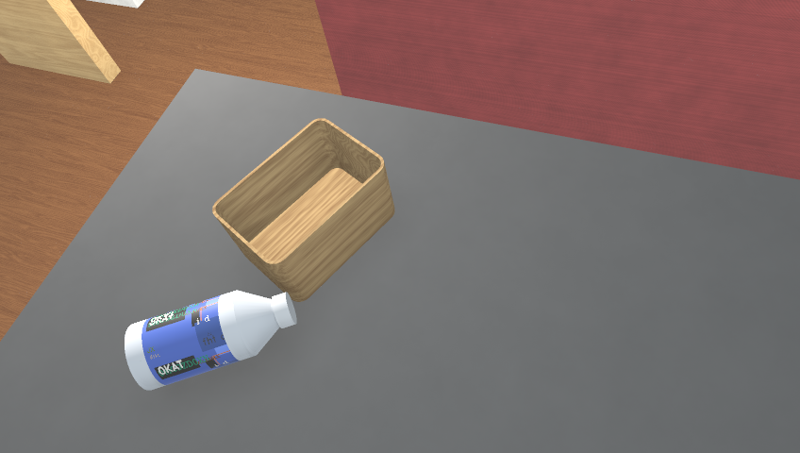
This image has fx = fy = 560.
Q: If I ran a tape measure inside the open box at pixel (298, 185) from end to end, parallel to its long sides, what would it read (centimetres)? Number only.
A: 13.7
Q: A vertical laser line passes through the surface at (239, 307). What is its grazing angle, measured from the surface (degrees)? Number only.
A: 57
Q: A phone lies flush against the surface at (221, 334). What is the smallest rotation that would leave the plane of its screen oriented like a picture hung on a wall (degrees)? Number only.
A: 57
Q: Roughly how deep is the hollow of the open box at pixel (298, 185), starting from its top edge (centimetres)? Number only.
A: 7.8
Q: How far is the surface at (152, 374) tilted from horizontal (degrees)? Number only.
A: 61
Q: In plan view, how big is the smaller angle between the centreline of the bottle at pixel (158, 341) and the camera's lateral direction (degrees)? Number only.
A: 17
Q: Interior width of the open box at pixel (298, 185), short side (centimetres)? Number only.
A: 9.1
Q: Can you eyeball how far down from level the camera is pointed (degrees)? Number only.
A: 58
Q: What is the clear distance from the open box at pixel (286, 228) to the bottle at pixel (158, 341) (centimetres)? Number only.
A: 0.5
